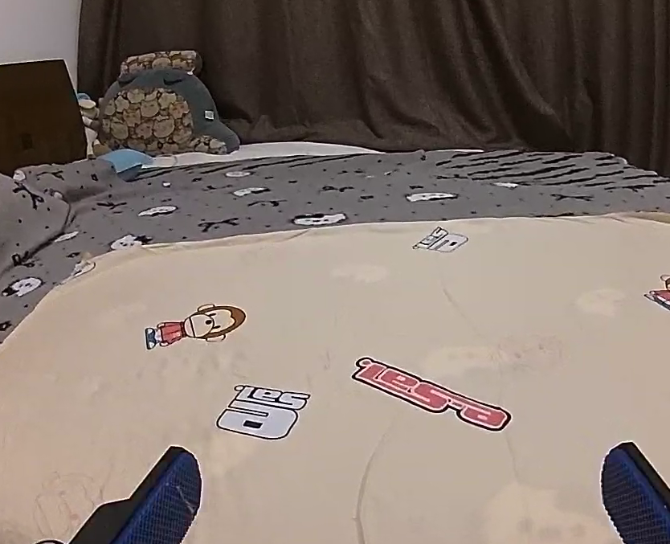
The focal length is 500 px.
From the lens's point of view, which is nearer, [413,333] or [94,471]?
[94,471]

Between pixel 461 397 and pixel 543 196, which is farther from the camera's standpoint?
pixel 543 196

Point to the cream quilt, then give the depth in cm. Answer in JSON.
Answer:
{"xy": [404, 517], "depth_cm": 27.7}

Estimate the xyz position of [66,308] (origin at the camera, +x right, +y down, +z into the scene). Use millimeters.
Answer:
(-386, 44, 630)

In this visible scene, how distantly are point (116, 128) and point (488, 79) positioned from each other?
138.5 cm

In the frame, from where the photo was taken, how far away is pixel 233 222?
35.15 inches

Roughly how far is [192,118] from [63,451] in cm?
161.2

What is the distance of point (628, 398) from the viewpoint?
0.345 meters

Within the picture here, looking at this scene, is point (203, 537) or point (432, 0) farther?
point (432, 0)

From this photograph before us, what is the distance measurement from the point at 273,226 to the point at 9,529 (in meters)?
0.656

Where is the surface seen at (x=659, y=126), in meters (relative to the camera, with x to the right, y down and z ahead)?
(1.262, -0.613, 1.597)

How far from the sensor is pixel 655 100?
1.550m

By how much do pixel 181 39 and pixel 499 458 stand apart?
6.360 ft

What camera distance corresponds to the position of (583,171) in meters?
1.181

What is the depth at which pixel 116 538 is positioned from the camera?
74 mm

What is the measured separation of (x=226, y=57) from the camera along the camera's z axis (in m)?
1.760

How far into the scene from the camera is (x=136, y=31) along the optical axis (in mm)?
1752

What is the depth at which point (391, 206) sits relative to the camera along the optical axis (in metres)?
0.910
